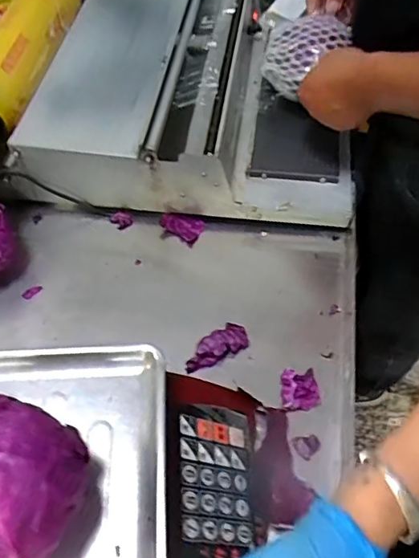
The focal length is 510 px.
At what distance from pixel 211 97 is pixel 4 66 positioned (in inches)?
11.82

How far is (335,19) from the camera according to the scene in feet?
2.35

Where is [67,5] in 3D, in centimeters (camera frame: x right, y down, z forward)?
(-22.8, -43.9, 81.1)

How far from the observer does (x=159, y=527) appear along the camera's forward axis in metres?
0.39

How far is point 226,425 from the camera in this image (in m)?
0.51

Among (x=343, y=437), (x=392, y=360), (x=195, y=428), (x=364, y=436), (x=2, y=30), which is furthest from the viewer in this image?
(x=364, y=436)

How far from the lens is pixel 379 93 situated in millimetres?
537

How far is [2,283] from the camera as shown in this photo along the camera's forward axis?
66.3 centimetres

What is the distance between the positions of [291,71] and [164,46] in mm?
189

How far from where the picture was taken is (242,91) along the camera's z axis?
29.08 inches

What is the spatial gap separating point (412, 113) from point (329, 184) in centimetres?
16.3

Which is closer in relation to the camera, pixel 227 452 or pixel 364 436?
pixel 227 452

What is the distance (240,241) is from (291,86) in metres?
0.22

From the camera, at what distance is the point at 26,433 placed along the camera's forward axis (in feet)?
1.12

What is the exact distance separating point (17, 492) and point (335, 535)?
194 mm

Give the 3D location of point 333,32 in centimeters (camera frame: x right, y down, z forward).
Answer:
(16.7, -33.3, 69.6)

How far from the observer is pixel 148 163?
0.64m

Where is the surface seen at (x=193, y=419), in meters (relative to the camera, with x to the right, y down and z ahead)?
(-0.015, 0.133, 0.481)

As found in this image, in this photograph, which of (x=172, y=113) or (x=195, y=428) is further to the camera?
(x=172, y=113)

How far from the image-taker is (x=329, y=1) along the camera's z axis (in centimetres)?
71.1

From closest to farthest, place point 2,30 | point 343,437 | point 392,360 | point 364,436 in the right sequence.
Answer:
point 343,437 < point 2,30 < point 392,360 < point 364,436

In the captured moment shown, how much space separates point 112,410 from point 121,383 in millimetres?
25

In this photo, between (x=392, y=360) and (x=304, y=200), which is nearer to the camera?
(x=304, y=200)
